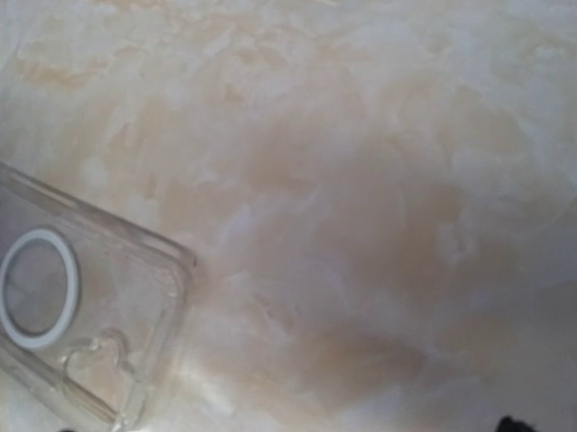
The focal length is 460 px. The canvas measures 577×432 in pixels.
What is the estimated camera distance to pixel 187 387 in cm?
16.6

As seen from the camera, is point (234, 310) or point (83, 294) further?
point (83, 294)

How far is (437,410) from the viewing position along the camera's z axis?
0.458 feet

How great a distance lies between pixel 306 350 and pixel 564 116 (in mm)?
123

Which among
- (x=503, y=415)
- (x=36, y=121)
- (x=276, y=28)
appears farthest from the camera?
(x=36, y=121)

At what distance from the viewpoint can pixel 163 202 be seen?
7.30 inches

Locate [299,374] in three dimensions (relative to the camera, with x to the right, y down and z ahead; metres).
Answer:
(0.005, 0.055, 0.155)

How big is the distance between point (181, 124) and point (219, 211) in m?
0.044

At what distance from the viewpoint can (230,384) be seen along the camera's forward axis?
0.529ft

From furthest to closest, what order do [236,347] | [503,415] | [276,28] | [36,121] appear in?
[36,121] > [276,28] > [236,347] > [503,415]

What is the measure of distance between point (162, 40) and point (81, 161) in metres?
0.069

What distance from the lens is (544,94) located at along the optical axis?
150mm

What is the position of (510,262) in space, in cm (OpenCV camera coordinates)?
(7.5, 1.5, 14.3)

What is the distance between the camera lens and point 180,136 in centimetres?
19.0

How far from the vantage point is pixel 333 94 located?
173 millimetres

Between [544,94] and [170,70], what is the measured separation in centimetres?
15.5

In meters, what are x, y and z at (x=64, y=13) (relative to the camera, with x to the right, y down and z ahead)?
(-0.123, -0.114, 0.232)

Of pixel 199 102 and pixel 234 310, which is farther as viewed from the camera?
pixel 199 102

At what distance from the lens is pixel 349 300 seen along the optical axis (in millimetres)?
156

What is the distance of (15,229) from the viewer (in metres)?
0.208

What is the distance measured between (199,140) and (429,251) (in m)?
0.101

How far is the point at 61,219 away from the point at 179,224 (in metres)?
0.064

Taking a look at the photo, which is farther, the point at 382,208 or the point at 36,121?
the point at 36,121
